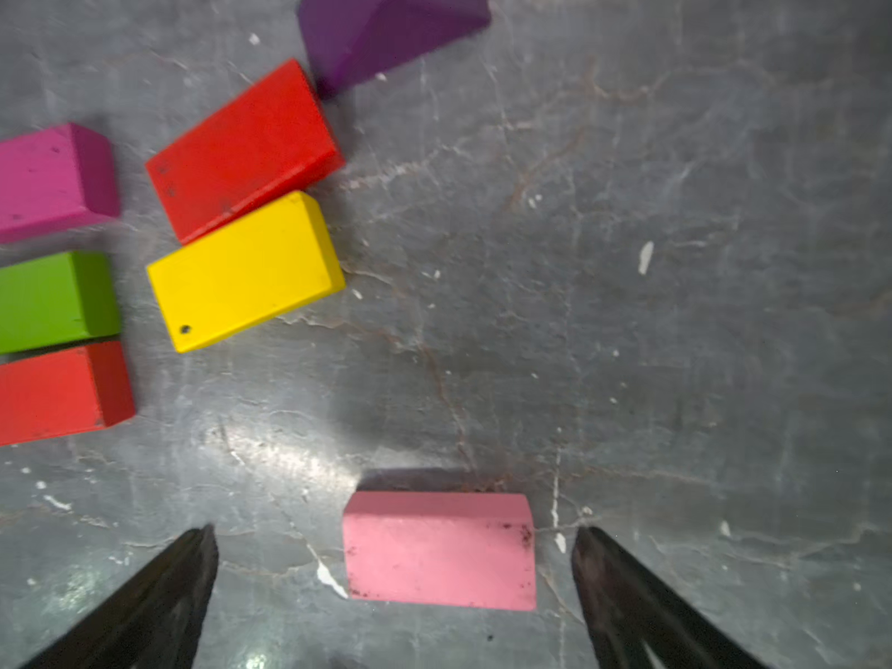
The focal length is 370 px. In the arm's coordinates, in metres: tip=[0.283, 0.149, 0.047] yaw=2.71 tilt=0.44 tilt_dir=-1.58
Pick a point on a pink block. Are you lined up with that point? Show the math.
Pink block: at (437, 550)
Where the gripper would land: (414, 487)
Offset right in the picture ≈ 0.008 m
Offset up in the picture ≈ -0.015 m
Picture right, in the arm's axes = (cos(yaw), sin(yaw)) = (cos(2.71), sin(2.71)) = (-0.908, 0.418)
Picture up, in the arm's axes = (-sin(yaw), cos(yaw)) = (-0.418, -0.908)
Move = offset right * picture right + offset up * picture up = 0.008 * (-0.908, 0.418) + (-0.015) * (-0.418, -0.908) = (-0.001, 0.017) m
Target = tip + move = (0.283, 0.149) + (-0.001, 0.017) = (0.282, 0.166) m
Distance to move = sqrt((-0.001)^2 + 0.017^2) = 0.017 m
Lined up (within 0.02 m)? 0.017 < 0.02, so yes
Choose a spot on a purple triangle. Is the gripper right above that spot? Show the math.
Purple triangle: at (393, 34)
Where the gripper would land: (414, 487)
Offset right in the picture ≈ -0.005 m
Offset up in the picture ≈ 0.129 m
Picture right, in the arm's axes = (cos(yaw), sin(yaw)) = (cos(2.71), sin(2.71)) = (-0.908, 0.418)
Picture up, in the arm's axes = (-sin(yaw), cos(yaw)) = (-0.418, -0.908)
Move = offset right * picture right + offset up * picture up = -0.005 * (-0.908, 0.418) + 0.129 * (-0.418, -0.908) = (-0.049, -0.119) m
Target = tip + move = (0.283, 0.149) + (-0.049, -0.119) = (0.234, 0.030) m
Distance to move = sqrt((-0.049)^2 + (-0.119)^2) = 0.129 m
Lined up (within 0.02 m)? 0.129 >= 0.02, so no
